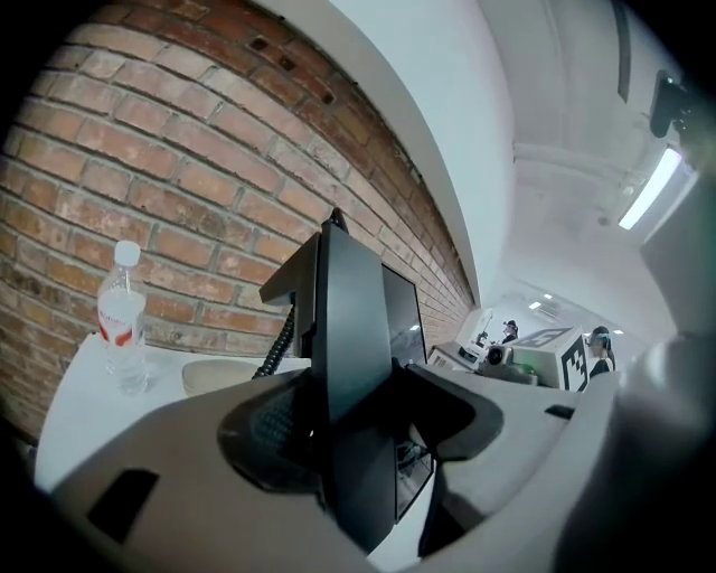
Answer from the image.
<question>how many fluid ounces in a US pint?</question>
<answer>There are 16 US fluid ounces in a US pint.</answer>
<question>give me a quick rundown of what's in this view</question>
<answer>A gripper is at a black desk-phone-like device with a coiled cord, on a white table against a brick wall. A clear plastic bottle with a white cap stands on the left. Farther back on the right there's a box with black-and-white markers, a couple of people and a lit ceiling light.</answer>
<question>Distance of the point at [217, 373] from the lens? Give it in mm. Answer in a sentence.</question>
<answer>The scene depth at the point at [217, 373] is 225 mm.</answer>
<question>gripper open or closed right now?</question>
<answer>Partly open, around the black device</answer>
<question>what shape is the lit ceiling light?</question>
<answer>Long, narrow rectangle</answer>
